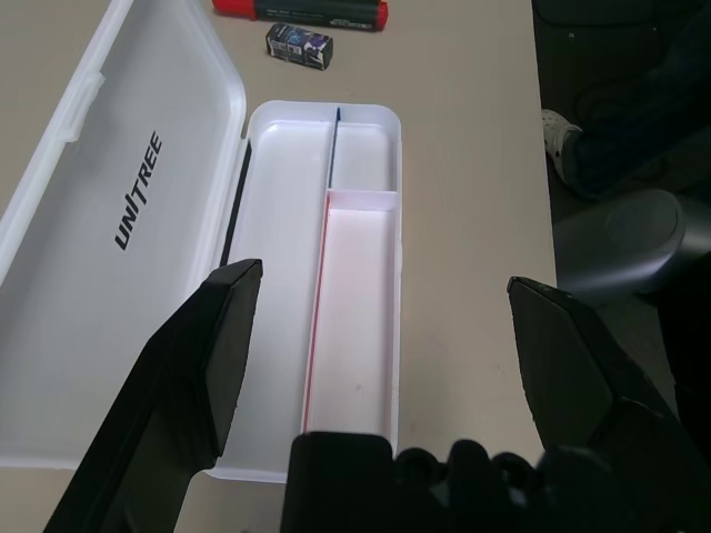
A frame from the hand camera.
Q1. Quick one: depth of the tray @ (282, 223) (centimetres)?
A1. 22.8 centimetres

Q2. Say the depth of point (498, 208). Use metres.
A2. 0.234 metres

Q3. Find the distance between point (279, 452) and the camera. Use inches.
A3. 7.1 inches

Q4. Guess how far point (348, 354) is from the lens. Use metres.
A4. 0.198 metres

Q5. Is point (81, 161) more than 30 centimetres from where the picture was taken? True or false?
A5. false

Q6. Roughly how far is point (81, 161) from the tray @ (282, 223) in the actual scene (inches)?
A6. 3.9 inches

